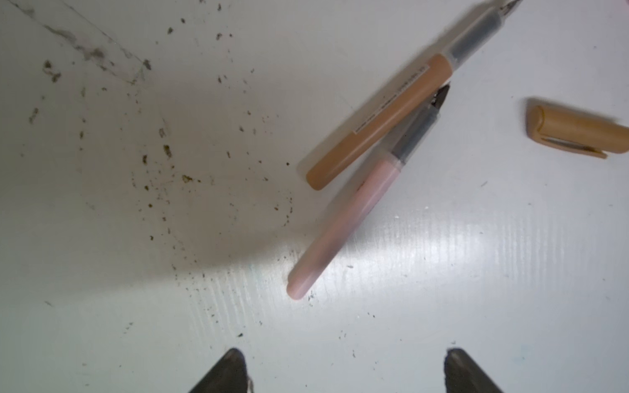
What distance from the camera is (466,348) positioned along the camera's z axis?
6.13 inches

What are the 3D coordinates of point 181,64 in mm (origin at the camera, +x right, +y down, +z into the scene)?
(-55, -51, 126)

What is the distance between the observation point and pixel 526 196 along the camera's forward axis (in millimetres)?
138

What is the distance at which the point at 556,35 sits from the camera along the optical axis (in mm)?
123

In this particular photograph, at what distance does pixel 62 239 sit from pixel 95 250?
14 millimetres

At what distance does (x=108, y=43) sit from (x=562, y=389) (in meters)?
0.31

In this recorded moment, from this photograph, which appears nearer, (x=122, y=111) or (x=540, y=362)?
(x=122, y=111)

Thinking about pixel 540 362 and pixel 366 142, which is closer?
pixel 366 142

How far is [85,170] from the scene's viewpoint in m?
0.13

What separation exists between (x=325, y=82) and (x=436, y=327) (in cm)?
13.9

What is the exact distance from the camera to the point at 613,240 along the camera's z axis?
0.14 m

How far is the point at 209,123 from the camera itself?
130mm

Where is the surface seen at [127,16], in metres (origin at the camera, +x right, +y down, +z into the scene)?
(-0.073, -0.066, 0.122)

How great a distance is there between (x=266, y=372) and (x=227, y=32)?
0.523 feet

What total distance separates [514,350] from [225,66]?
21.9 cm

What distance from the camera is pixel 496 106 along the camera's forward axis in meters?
0.13

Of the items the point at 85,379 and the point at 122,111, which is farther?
the point at 85,379

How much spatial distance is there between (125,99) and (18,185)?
0.191 ft

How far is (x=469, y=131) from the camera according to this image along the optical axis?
0.13m

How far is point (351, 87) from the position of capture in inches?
5.01

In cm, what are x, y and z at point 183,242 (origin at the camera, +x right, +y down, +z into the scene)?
(-6.1, 2.1, 14.0)
